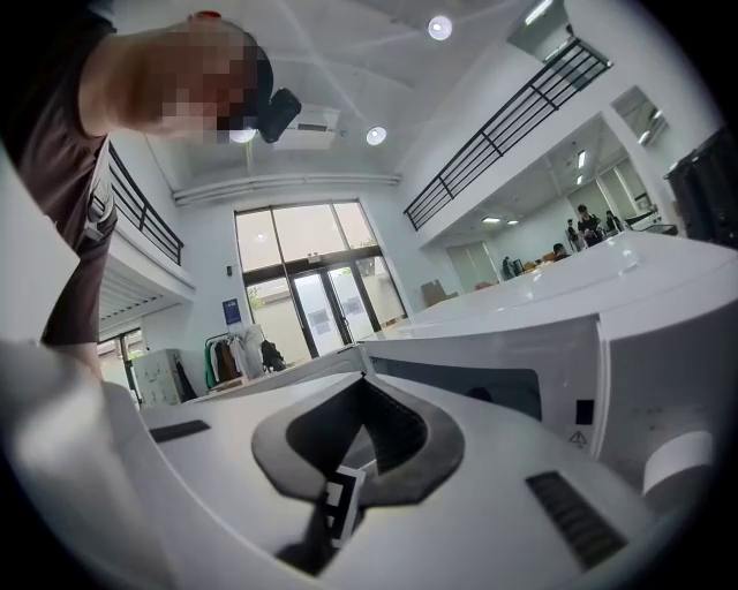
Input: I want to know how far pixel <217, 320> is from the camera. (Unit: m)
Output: around 2.67 meters
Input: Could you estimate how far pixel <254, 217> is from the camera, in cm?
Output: around 373 centimeters
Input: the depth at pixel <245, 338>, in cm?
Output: around 264 centimeters
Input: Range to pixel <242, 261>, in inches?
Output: around 133 inches
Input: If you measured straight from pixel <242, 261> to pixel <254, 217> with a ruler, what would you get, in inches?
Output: around 49 inches
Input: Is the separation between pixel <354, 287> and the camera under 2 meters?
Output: no
